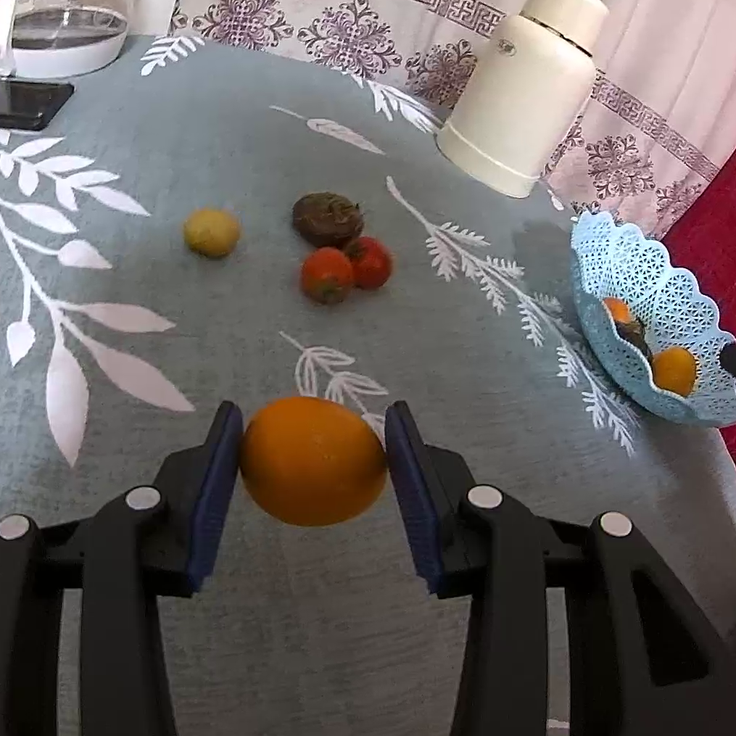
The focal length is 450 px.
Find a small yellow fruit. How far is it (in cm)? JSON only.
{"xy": [212, 233], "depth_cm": 21.7}
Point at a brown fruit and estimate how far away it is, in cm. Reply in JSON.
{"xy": [328, 218], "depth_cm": 25.5}
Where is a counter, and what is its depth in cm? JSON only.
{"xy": [170, 155], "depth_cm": 28.1}
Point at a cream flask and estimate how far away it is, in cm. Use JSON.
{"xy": [533, 83], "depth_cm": 36.1}
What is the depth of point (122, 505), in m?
0.071
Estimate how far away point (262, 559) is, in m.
0.130
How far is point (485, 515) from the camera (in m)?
0.069
